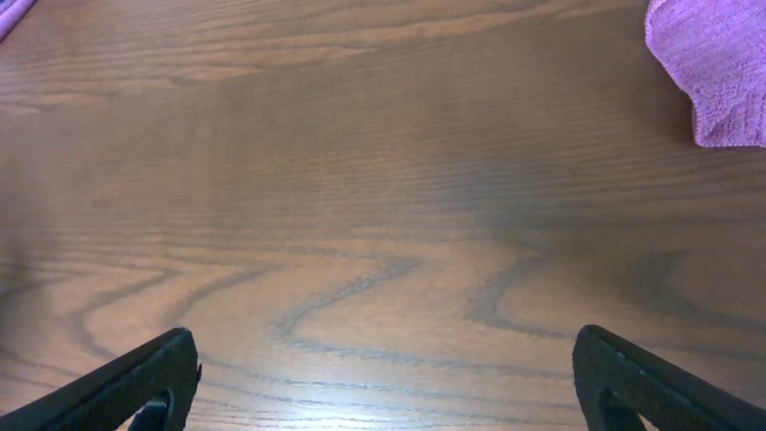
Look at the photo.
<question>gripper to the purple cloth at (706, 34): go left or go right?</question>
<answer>right</answer>
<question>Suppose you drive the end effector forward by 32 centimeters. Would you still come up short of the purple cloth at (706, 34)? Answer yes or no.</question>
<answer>No</answer>
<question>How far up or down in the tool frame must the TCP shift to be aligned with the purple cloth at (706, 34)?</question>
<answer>Up 7.4 centimeters</answer>
